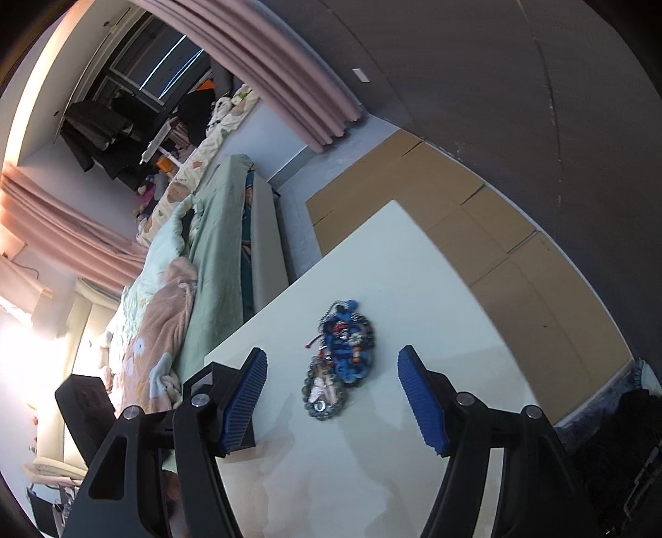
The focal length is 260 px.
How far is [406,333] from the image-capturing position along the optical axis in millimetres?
223

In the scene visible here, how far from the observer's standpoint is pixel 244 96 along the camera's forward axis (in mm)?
1213

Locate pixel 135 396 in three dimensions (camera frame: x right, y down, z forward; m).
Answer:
(-0.499, 0.289, 0.455)

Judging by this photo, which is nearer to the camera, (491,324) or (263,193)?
(491,324)

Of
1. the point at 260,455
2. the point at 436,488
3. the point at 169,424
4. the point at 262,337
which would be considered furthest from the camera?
the point at 262,337

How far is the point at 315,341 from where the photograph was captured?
11.49 inches

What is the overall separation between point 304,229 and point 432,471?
1223 millimetres

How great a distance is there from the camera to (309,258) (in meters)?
1.145

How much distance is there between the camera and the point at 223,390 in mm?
87

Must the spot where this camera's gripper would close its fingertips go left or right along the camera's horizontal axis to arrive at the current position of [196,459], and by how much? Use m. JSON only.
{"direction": "left", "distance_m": 0.036}

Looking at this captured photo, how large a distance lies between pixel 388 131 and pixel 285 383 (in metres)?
1.404

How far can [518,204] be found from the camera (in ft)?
1.958

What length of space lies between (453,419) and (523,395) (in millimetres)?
125

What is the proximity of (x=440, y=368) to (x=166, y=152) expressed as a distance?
6.702 ft

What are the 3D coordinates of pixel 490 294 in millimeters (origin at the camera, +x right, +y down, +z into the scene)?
(422, 29, 580)

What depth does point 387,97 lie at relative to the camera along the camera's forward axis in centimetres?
92.7

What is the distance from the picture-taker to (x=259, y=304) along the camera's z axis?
738mm

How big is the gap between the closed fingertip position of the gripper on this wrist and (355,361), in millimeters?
96

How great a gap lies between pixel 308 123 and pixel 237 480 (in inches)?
64.50

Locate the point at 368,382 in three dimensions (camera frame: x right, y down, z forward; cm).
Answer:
(3.6, 9.4, 22.6)

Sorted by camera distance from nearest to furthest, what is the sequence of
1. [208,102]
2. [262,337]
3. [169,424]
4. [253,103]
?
[169,424] < [262,337] < [253,103] < [208,102]

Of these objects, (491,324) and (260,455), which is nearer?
(491,324)

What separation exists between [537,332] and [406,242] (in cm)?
48.7

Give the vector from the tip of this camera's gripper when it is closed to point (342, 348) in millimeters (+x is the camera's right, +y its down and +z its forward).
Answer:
(10, 26, 109)

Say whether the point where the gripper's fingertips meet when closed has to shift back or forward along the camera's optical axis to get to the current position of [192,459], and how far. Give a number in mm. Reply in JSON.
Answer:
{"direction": "back", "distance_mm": 82}

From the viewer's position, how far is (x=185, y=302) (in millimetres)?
622
